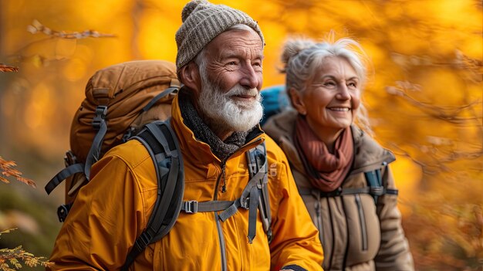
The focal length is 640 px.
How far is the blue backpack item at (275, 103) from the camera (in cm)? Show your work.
Edges: (264, 88), (264, 123)
Physical size ≈ 25.2 cm
Size in the image = 123 − 88 = 35 px
Distance from the camera = focal length × physical size / size in the image = 640 × 25.2 / 35 = 460.8 cm
